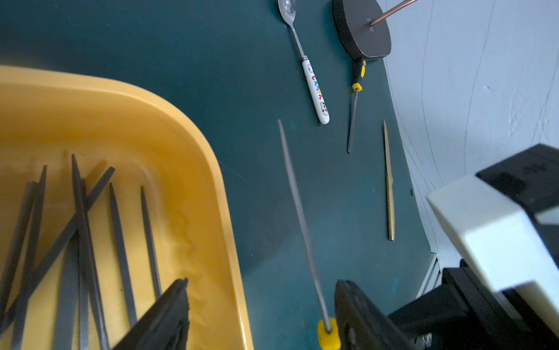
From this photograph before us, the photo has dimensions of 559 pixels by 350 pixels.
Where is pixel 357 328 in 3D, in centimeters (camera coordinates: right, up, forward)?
(2.6, -4.8, 8.0)

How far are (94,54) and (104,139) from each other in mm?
60

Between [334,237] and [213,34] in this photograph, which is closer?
[213,34]

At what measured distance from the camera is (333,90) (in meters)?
0.345

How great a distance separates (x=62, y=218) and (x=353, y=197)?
1.055ft

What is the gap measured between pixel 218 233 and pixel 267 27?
24.1cm

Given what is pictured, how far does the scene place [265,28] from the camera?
26.1cm

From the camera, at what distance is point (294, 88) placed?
0.282m

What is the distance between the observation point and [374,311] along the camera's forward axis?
79 millimetres

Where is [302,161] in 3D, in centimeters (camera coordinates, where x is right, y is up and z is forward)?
(2.6, 1.6, 27.3)

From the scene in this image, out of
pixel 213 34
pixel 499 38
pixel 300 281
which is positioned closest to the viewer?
pixel 213 34

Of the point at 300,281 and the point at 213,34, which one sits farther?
the point at 300,281

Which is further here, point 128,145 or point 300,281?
point 300,281

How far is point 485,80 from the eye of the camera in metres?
0.442

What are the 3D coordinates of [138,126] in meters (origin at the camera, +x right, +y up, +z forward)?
(-0.076, 0.025, 0.118)

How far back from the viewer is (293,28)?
0.955 ft

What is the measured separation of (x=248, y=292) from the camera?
0.637 feet

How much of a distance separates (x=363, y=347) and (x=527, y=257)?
66 mm

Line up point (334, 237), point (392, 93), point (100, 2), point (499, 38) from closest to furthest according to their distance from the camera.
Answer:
point (100, 2), point (334, 237), point (499, 38), point (392, 93)

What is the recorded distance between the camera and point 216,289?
127mm

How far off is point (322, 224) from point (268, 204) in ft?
0.300

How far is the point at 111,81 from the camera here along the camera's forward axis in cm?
9.0

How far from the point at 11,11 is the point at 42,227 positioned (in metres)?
0.114
